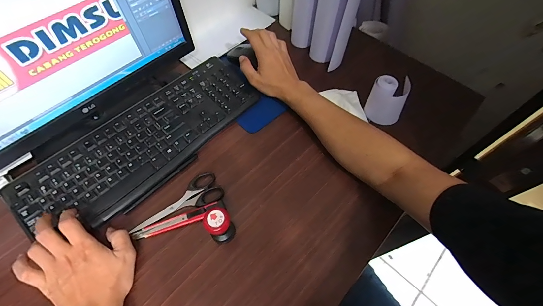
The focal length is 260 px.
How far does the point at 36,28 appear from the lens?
332mm

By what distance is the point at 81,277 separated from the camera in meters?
0.340

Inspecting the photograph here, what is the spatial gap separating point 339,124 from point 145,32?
1.176ft

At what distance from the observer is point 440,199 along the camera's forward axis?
32.7 cm

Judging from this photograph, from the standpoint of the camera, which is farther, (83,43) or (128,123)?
(128,123)

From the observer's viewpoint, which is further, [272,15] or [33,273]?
[272,15]

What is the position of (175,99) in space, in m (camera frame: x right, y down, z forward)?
(-0.187, -0.105, 0.516)

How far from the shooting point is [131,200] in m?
0.436

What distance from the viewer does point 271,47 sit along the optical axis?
0.519 meters

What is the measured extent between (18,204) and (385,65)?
30.36 inches

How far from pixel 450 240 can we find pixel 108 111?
1.989 feet

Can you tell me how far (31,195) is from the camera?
41.3cm

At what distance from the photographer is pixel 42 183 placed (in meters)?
0.424

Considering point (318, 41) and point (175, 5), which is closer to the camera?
point (175, 5)

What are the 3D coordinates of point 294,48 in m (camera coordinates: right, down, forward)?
(0.058, -0.259, 0.652)

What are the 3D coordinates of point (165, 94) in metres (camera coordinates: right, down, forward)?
(-0.209, -0.116, 0.519)

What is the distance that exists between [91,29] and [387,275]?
1277 mm

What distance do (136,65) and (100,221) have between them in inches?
10.36

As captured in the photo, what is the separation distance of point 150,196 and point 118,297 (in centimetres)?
15.2

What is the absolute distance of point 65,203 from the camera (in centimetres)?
41.3

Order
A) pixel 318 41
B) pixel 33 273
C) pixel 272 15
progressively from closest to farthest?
pixel 33 273 → pixel 318 41 → pixel 272 15

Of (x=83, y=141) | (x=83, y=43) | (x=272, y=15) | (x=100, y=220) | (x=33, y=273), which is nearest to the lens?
(x=33, y=273)

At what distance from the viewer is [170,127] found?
1.597ft
